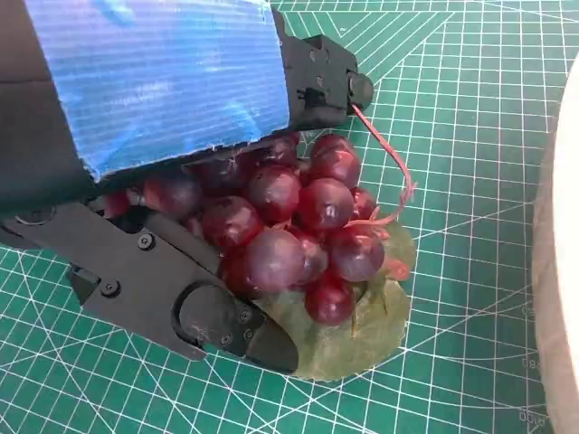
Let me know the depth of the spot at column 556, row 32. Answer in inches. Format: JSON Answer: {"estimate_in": 7}
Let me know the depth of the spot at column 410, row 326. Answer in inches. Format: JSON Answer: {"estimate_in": 5}
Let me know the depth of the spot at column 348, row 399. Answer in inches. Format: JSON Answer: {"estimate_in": 5}
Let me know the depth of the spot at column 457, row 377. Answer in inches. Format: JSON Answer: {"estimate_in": 5}
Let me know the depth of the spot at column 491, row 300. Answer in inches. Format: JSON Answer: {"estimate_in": 5}
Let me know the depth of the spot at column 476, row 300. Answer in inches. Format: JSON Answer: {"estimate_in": 5}
